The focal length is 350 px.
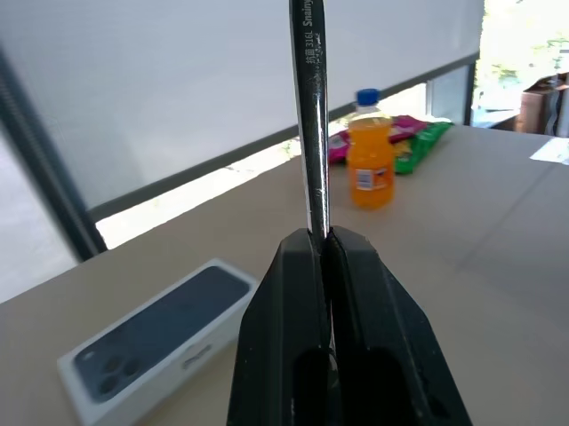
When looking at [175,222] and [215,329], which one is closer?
[215,329]

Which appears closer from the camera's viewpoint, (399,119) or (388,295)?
(388,295)

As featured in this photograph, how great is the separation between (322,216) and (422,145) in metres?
0.568

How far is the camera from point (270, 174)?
26.06 inches

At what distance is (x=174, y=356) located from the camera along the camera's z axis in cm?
28.1

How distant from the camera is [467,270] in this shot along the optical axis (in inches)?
14.26

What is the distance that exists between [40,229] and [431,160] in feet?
2.284

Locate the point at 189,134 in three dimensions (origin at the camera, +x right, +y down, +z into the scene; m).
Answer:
(-0.197, -0.166, 0.723)

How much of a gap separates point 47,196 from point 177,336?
0.457m

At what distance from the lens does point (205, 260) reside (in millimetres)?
452

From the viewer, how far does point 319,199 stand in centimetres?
9.5

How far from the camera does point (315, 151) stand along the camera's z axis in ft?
0.300

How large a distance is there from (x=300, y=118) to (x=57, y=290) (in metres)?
0.481

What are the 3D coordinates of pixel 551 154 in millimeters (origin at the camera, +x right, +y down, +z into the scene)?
(427, -96, 554)

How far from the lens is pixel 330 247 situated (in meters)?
0.090

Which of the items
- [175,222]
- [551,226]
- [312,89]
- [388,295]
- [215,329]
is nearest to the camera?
[388,295]

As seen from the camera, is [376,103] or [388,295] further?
[376,103]

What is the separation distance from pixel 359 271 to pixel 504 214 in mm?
448

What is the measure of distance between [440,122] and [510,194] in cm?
25.0

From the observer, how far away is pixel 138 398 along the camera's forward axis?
0.260 meters

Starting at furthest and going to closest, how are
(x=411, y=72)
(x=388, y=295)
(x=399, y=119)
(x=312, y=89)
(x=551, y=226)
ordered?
(x=411, y=72)
(x=399, y=119)
(x=551, y=226)
(x=312, y=89)
(x=388, y=295)

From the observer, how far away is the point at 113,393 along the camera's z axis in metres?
0.261

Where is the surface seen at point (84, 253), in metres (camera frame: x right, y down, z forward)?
(-0.376, 0.073, 0.652)
